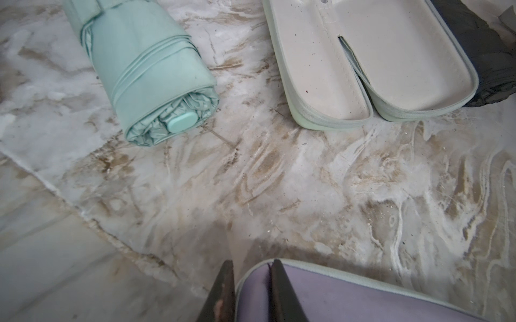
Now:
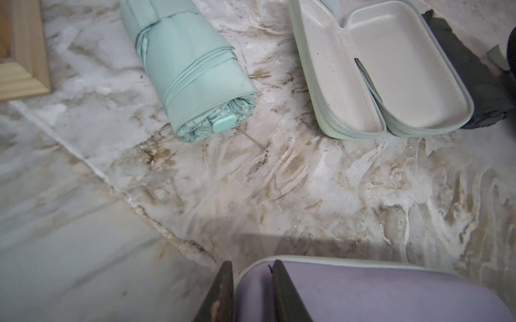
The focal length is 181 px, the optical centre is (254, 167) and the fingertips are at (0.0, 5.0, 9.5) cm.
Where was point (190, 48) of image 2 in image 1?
[136, 40]
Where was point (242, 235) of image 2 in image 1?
[207, 245]
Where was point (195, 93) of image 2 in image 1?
[142, 90]
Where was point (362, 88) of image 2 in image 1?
[347, 70]
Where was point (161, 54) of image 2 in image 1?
[106, 50]
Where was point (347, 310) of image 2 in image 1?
out of view
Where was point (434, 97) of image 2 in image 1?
[431, 72]
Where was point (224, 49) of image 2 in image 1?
[176, 38]
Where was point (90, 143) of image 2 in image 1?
[40, 154]
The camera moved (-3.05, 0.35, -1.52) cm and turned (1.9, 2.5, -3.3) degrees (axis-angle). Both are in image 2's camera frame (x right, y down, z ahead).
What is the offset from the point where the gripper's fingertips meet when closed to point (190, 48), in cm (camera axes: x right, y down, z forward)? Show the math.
Same point in image 1: (136, 40)
Lens distortion: small
Corrected for the turn = (136, 40) rotated by (-1.9, -2.5, 3.3) degrees = (135, 39)
Parallax in x = 135 - 190 = -55 px
Pixels from centre = 135 - 254 = -119 px
Depth = (focal length * move right - pixels from centre * move ahead) / parallax = (181 * (-3.05) - (-119) * (-1.52)) / (-55) = (-552.05 - 180.88) / (-55) = -732.93 / (-55) = 13.3 cm
Right of the camera ~ -4.7 cm
Down from the camera ~ -8.2 cm
From the fingertips = (right, down, depth) - fingertips = (-4.7, -8.2, 13.3) - (0.0, 5.0, 9.5) = (-4.7, -13.2, 3.8) cm
Between the fingers? no
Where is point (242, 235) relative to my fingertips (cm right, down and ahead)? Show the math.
Same point in image 1: (207, 245)
Lens distortion: small
Corrected for the turn = (207, 245) rotated by (-1.9, -2.5, 3.3) degrees = (193, 250)
Parallax in x = 193 - 242 = -49 px
Pixels from centre = 193 - 254 = -61 px
Depth = (focal length * move right - pixels from centre * move ahead) / parallax = (181 * (-3.05) - (-61) * (-1.52)) / (-49) = (-552.05 - 92.72) / (-49) = -644.77 / (-49) = 13.2 cm
Right of the camera ~ -0.9 cm
Down from the camera ~ 4.7 cm
From the fingertips = (right, down, depth) - fingertips = (-0.9, 4.7, 13.2) - (0.0, 5.0, 9.5) = (-0.9, -0.3, 3.7) cm
Between the fingers? no
